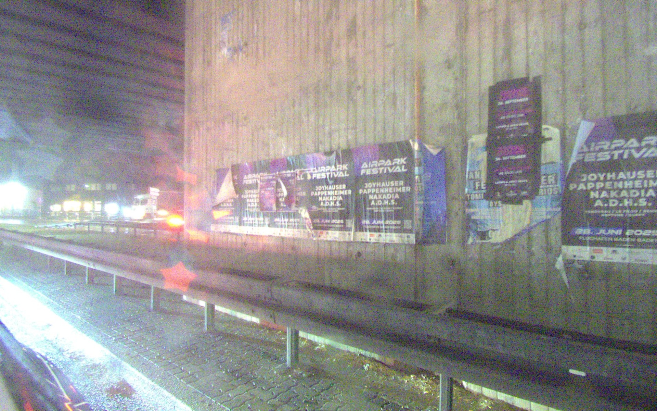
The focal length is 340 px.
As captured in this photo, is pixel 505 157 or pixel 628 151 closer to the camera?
pixel 628 151

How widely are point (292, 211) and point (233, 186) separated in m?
1.02

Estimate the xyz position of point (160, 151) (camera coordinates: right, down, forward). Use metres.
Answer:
(-9.69, -3.09, 20.37)

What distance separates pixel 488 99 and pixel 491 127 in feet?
0.63

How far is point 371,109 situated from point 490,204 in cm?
128

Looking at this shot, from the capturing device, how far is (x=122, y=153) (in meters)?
21.0

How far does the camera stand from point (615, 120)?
6.55 feet

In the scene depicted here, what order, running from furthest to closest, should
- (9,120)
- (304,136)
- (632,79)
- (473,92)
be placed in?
(9,120), (304,136), (473,92), (632,79)

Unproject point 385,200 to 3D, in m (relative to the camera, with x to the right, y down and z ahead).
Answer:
(0.53, -0.03, 2.92)

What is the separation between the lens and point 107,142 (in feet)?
58.6

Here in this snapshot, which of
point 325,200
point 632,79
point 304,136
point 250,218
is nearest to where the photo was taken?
point 632,79

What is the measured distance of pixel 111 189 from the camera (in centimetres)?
5675

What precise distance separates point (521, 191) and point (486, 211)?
0.84 ft

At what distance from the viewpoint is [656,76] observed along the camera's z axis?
1.89 meters

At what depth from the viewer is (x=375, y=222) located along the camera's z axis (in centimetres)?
300

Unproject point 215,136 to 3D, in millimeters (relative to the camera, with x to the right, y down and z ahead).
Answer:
(-1445, -888, 4569)

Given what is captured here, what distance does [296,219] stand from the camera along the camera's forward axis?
364 cm

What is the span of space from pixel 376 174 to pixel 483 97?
100 cm

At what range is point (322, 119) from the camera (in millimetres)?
3393

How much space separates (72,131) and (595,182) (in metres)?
19.1

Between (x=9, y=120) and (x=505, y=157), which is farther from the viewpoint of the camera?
(x=9, y=120)

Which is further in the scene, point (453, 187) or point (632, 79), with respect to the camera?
point (453, 187)

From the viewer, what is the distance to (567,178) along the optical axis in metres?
2.14
